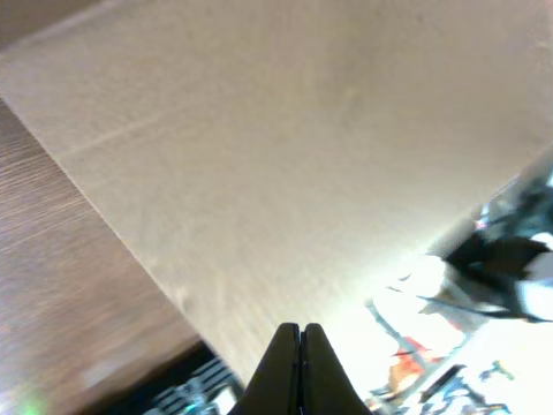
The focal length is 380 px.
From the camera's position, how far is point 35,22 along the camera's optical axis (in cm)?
17.6

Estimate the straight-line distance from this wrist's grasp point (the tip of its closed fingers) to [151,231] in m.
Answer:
0.158

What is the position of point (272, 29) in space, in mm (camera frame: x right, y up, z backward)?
(-2, 109, -229)

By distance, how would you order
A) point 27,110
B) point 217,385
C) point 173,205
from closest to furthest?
point 27,110
point 173,205
point 217,385

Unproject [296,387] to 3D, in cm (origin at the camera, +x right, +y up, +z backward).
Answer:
(0.4, -3.4, -7.1)

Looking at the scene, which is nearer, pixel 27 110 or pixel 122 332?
pixel 27 110

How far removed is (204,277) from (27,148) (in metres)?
0.121

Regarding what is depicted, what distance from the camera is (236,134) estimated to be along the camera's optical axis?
0.241m

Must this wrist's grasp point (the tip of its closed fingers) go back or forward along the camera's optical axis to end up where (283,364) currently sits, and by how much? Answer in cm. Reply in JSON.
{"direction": "back", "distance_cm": 2.5}

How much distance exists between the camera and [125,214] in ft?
0.730

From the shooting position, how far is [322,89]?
0.262m

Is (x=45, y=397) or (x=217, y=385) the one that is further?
(x=217, y=385)

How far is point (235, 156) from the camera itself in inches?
9.60

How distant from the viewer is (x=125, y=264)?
27.7cm

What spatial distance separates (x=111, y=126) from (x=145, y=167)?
2.8cm

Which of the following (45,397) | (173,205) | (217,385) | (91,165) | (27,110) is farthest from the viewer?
(217,385)

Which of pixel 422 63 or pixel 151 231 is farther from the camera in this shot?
pixel 422 63

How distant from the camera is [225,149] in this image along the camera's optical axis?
0.240m

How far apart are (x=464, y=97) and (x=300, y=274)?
24.1 cm

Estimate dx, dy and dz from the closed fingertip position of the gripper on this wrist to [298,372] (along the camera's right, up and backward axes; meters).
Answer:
(-0.002, 0.000, 0.019)

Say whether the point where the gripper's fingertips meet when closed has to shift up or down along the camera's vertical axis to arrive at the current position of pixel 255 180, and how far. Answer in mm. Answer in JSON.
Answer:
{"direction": "up", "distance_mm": 52}

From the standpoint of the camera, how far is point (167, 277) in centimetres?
23.8

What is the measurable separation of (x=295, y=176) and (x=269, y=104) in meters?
0.053

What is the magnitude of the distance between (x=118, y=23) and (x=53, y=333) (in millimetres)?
216

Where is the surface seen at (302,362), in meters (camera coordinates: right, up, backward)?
(0.005, -0.031, -0.075)

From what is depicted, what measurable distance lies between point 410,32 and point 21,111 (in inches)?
10.63

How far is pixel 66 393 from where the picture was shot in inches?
12.52
